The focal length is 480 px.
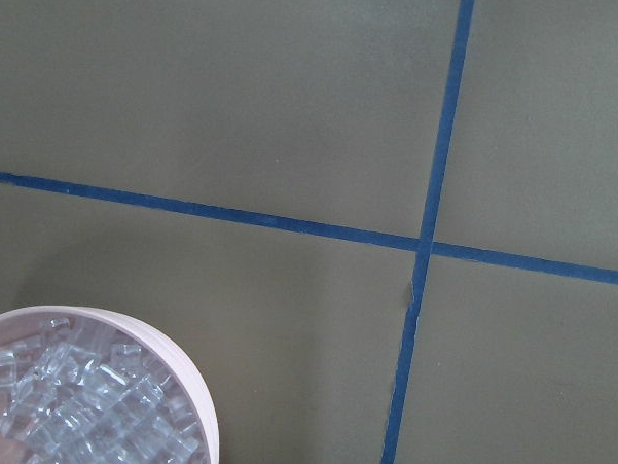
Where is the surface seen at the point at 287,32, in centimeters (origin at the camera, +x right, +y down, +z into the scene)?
(-1.7, -15.5, 37.1)

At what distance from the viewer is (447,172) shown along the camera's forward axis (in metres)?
0.360

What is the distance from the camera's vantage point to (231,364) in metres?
0.379

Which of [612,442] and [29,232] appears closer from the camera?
[612,442]

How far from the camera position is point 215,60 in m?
0.377

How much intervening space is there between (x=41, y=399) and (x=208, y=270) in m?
0.144

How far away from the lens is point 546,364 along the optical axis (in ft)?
1.162

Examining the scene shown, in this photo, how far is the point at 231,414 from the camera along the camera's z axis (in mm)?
380

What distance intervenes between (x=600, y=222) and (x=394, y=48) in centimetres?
20.1

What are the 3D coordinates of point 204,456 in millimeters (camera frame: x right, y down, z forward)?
(-71, 152, 322)

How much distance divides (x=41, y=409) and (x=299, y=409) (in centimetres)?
18.4

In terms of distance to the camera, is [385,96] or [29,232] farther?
[29,232]

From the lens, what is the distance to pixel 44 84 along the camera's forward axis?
0.393 m

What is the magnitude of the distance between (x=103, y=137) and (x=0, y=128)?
9.0 centimetres

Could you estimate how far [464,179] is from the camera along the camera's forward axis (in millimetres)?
359

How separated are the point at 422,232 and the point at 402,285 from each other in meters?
0.044

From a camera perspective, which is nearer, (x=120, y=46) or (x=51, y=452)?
(x=51, y=452)

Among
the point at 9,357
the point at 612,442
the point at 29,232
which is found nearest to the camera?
the point at 9,357

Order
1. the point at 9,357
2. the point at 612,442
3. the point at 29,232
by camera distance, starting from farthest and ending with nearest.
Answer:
the point at 29,232, the point at 612,442, the point at 9,357

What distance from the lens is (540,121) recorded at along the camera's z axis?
0.352 metres

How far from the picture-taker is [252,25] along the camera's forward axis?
1.226 ft

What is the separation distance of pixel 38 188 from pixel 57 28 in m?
0.132

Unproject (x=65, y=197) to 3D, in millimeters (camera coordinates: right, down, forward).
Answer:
(-199, -29, 392)
